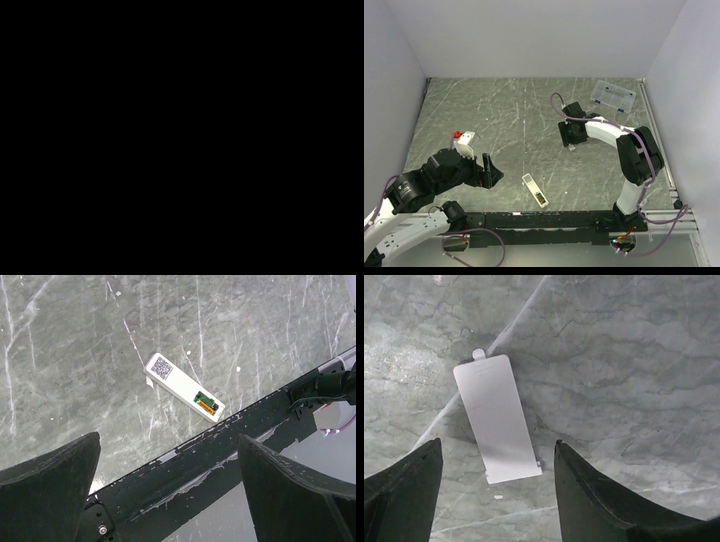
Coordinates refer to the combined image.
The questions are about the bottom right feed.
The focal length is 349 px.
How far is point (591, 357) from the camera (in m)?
0.143
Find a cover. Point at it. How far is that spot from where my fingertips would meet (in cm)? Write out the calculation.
Where the fingertips would meet: at (496, 448), depth ≈ 14.9 cm
Cover: at (496, 414), depth ≈ 15.4 cm
Ahead = object depth − fingertip depth = 15.4 − 14.9 = 0.5 cm
Right of the fingertips ≈ 0.0 cm
Down from the fingertips ≈ -1.4 cm
Distance = √(ahead² + right² + down²) = √(0.5² + 0.0² + (-1.4)²) = 1.5 cm
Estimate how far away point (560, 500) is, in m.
0.126
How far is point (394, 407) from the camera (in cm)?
15.6
